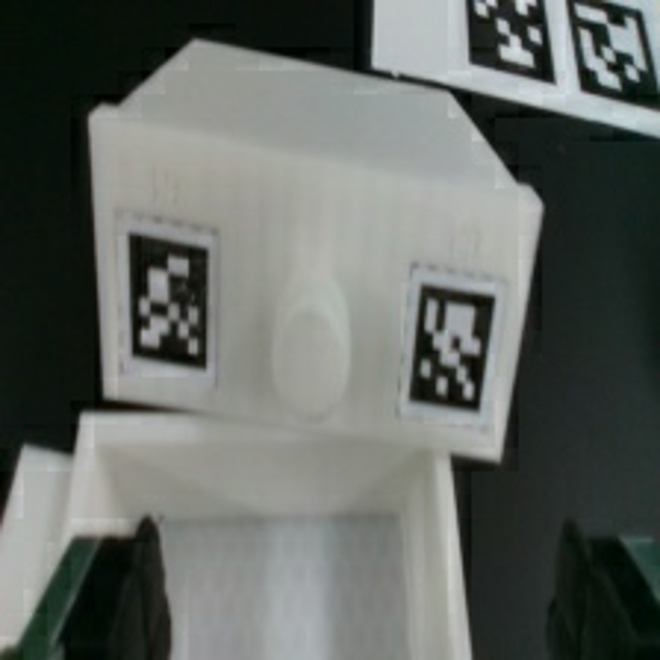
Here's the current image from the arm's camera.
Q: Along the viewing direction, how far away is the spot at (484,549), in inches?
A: 6.7
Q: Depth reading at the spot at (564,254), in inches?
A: 8.5
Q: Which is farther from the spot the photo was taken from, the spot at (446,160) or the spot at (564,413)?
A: spot at (564,413)
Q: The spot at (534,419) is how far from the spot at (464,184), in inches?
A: 3.9
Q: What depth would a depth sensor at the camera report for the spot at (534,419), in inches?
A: 7.4
